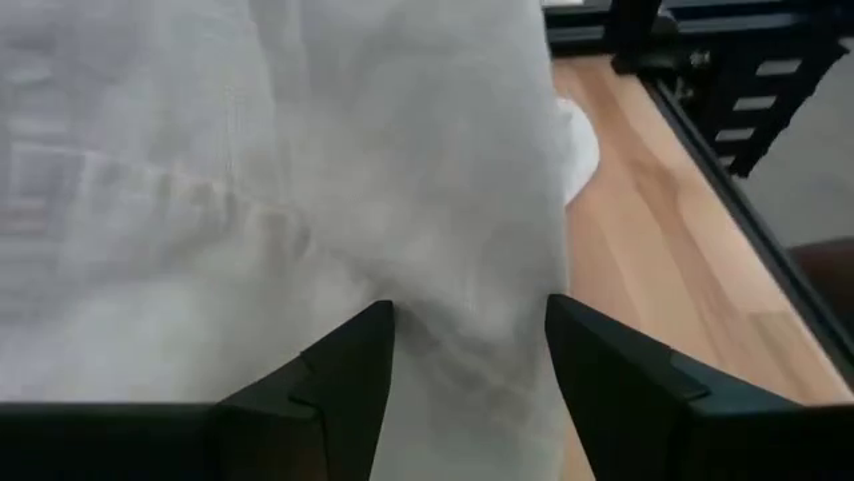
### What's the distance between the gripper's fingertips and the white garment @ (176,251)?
It measures 149 mm.

